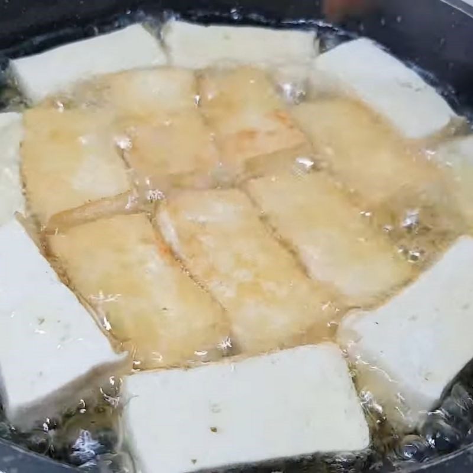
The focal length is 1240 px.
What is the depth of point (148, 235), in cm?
44.0
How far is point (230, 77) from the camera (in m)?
0.505
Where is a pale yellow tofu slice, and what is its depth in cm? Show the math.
Location: (245, 269)
Edge pixels: (176, 194), (316, 338)
Apparent size = √((316 − 176)² + (338 − 194)²) = 201 px
True size ≈ 7.0 cm
Depth = focal length × true size ÷ apparent size = 1240 × 7.0 ÷ 201 = 43.2 cm
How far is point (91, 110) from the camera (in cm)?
48.5
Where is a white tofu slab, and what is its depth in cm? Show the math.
Location: (86, 61)
Edge pixels: (16, 80), (157, 42)
Apparent size = √((157 − 16)² + (80 − 42)²) = 146 px
True size ≈ 5.9 cm
Depth = focal length × true size ÷ apparent size = 1240 × 5.9 ÷ 146 = 50.1 cm
